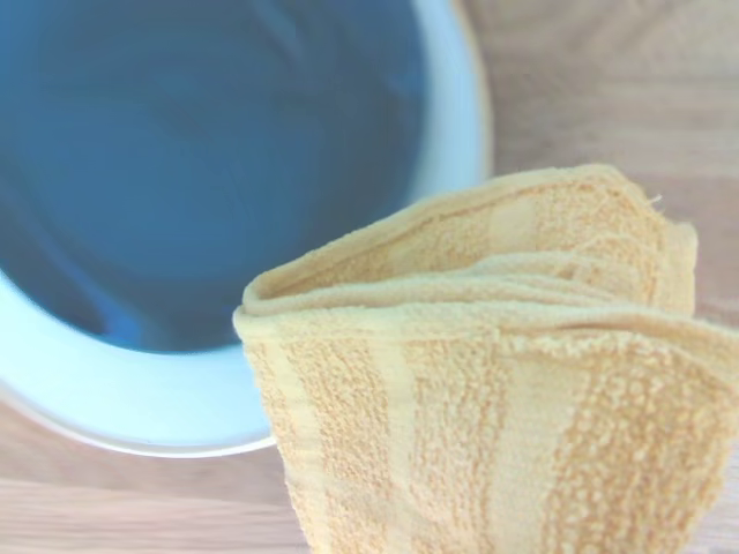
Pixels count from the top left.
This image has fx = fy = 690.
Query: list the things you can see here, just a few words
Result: folded cloth, round dish, wooden surface
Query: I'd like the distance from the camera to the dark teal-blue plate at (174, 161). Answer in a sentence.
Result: The distance from the camera to the dark teal-blue plate at (174, 161) comes out to 29.4 centimetres.
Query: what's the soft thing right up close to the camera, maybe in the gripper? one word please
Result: towel
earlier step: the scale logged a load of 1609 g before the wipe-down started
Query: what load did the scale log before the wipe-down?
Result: the scale logged 1609 g.
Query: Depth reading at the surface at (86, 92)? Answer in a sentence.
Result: The surface at (86, 92) is at a depth of 29.0 centimetres.
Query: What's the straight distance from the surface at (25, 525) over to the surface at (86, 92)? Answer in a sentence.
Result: The surface at (25, 525) and the surface at (86, 92) are 19.0 centimetres apart.
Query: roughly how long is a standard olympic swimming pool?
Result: about 50 metres
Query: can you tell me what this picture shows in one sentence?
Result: a folded yellow terry cloth is up close in front of a round dish with a blue middle and a pale rim, on a wooden surface.
